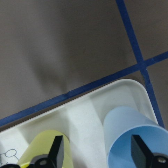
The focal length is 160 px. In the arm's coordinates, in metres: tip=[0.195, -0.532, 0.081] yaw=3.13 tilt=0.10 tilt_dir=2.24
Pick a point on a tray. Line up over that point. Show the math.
Tray: pixel (83, 111)
Going straight down, the gripper lands at: (89, 112)
Gap right in the image ≈ -0.009 m
Gap up in the image ≈ 0.001 m
Image right, in the arm's axes = (cos(yaw), sin(yaw)) = (cos(3.13), sin(3.13)) = (-1.000, 0.012)
Image up, in the arm's axes = (-sin(yaw), cos(yaw)) = (-0.012, -1.000)
Move = gap right × image right + gap up × image up = -0.009 × (-1.000, 0.012) + 0.001 × (-0.012, -1.000) = (0.009, -0.001) m
Goal = tip + move = (0.195, -0.532) + (0.009, -0.001) = (0.204, -0.533) m
Distance to move = √(0.009² + (-0.001)²) = 0.009 m
Already lined up (within 0.02 m)? 0.009 < 0.02, so yes
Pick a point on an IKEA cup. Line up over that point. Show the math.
IKEA cup: pixel (125, 127)
Going straight down, the gripper lands at: (89, 112)
Gap right in the image ≈ 0.031 m
Gap up in the image ≈ 0.010 m, ignoring height (the point only appears below the landing spot because of the viewpoint)
Image right, in the arm's axes = (cos(yaw), sin(yaw)) = (cos(3.13), sin(3.13)) = (-1.000, 0.012)
Image up, in the arm's axes = (-sin(yaw), cos(yaw)) = (-0.012, -1.000)
Move = gap right × image right + gap up × image up = 0.031 × (-1.000, 0.012) + 0.010 × (-0.012, -1.000) = (-0.031, -0.010) m
Goal = tip + move = (0.195, -0.532) + (-0.031, -0.010) = (0.164, -0.542) m
Distance to move = √((-0.031)² + (-0.010)²) = 0.033 m
Already lined up (within 0.02 m)? 0.033 ≥ 0.02, so no
